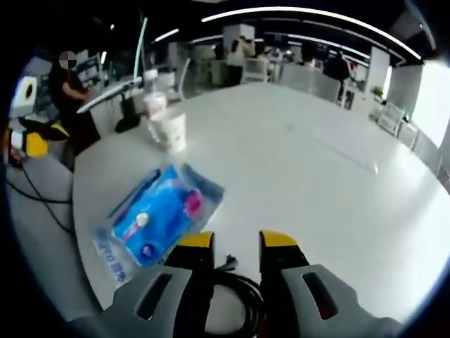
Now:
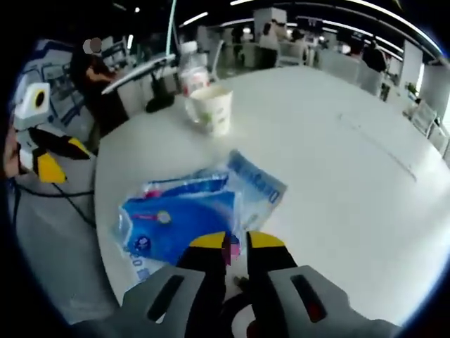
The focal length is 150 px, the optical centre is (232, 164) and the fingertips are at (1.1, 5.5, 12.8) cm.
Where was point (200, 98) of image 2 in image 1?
[158, 120]
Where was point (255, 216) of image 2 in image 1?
[201, 215]
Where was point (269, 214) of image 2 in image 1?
[212, 212]
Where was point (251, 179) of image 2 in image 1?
[196, 186]
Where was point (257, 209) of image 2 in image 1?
[202, 209]
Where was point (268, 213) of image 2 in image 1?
[211, 212]
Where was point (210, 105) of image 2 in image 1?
[167, 126]
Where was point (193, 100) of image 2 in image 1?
[152, 122]
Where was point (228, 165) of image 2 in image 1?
[179, 176]
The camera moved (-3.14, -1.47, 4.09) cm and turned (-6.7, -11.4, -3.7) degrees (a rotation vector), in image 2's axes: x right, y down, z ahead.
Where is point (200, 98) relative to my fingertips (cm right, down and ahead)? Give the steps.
In image 1: (158, 120)
Lens distortion: too large to triangulate
Depth ≈ 25.5 cm
Right of the camera ≈ -6.0 cm
Down from the camera ≈ -12.4 cm
From the fingertips = (right, down, depth) - fingertips = (-6.0, -12.4, 25.5) - (1.1, 5.5, 12.8) = (-7.1, -17.9, 12.7) cm
Between the fingers? no
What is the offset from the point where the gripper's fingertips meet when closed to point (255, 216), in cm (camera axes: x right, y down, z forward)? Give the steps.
In image 1: (201, 215)
Lens distortion: too large to triangulate
Depth ≈ 15.5 cm
Right of the camera ≈ 2.5 cm
Down from the camera ≈ 5.6 cm
From the fingertips = (right, down, depth) - fingertips = (2.5, 5.6, 15.5) - (1.1, 5.5, 12.8) = (1.4, 0.1, 2.7) cm
Between the fingers? no
